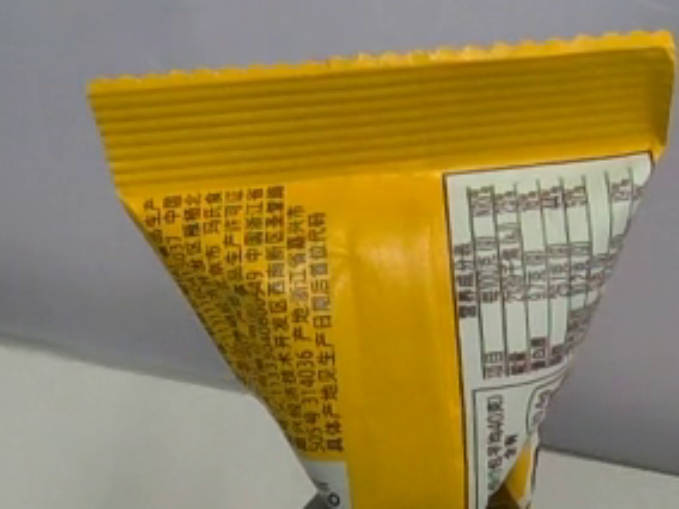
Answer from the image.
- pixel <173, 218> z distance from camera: 4.3 in
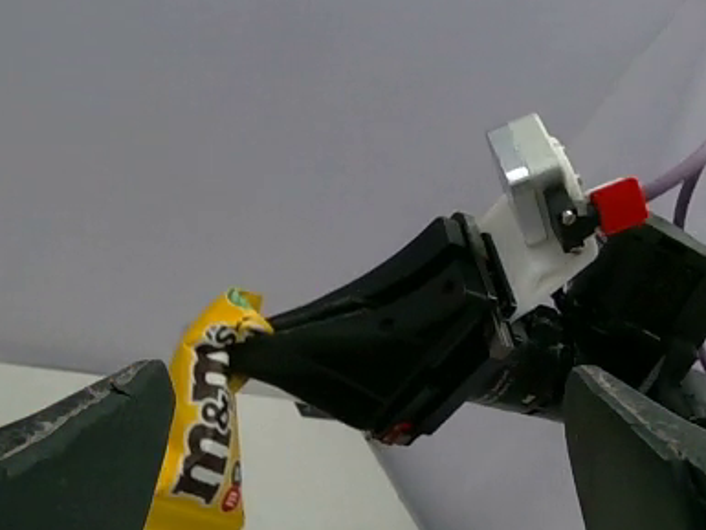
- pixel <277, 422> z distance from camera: 41.7 in
